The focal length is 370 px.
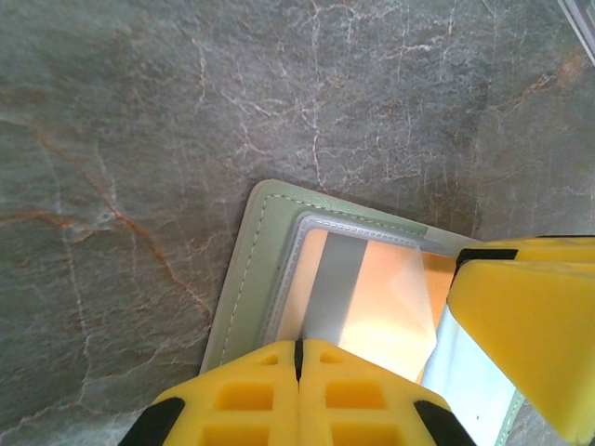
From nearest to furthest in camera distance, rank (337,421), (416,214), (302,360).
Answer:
(337,421) → (302,360) → (416,214)

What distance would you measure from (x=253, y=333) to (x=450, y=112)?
84 millimetres

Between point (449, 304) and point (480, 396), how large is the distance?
0.085 metres

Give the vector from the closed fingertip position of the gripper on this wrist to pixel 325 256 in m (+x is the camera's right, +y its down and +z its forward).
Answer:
(0.007, -0.026, 0.002)

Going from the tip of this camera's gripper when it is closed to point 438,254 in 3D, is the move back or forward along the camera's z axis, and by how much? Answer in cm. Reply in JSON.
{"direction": "forward", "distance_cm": 2.2}

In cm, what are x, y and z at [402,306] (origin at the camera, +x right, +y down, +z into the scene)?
(3.3, 2.5, 11.2)

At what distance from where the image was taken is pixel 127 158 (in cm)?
7.1

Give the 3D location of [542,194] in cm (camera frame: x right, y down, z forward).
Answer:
(9.8, -1.2, 14.2)

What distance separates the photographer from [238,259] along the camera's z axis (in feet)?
0.285

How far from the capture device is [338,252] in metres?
0.097

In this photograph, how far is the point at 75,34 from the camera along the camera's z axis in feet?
0.203

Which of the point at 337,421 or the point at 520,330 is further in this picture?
the point at 520,330

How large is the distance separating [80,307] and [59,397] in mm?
21

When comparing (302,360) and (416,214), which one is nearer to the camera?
(302,360)

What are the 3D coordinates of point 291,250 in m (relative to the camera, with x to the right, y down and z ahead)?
(0.000, 0.007, 0.091)

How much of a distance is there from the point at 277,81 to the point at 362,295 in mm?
61

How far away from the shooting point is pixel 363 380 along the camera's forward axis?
0.231 feet

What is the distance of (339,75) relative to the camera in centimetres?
8.7

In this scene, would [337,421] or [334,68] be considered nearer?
[337,421]

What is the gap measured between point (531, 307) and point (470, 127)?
59 millimetres

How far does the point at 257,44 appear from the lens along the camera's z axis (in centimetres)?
7.6

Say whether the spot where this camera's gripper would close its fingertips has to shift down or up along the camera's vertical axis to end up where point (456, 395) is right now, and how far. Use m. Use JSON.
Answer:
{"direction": "down", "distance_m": 0.035}

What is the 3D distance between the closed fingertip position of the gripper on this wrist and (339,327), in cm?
1.6

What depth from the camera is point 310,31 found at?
0.265 feet

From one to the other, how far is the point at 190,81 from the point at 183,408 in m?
0.060

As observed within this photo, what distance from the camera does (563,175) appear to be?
14.6 centimetres

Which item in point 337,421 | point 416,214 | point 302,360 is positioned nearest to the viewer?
point 337,421
